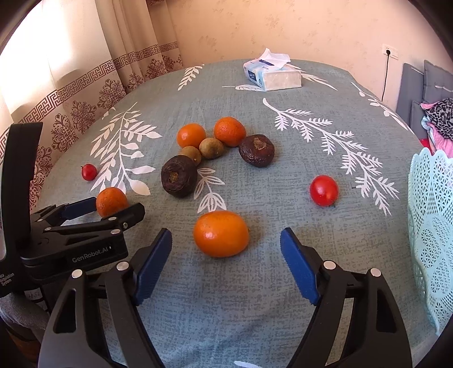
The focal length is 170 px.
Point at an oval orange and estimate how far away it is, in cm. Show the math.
Position in the image: (192, 133)
Edges: (176, 134), (206, 136)
Size in the image = √((206 - 176)² + (136 - 134)²) = 30 px
Actual size ≈ 3.7 cm
Distance = focal length · actual size / size in the image = 170 · 3.7 / 30 = 21.0 cm
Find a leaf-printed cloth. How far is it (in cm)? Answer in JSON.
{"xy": [216, 313], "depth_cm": 9.8}
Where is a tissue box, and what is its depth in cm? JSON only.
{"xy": [262, 72], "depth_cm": 28.5}
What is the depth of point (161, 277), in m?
0.12
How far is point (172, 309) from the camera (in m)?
0.10
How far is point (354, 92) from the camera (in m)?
0.28
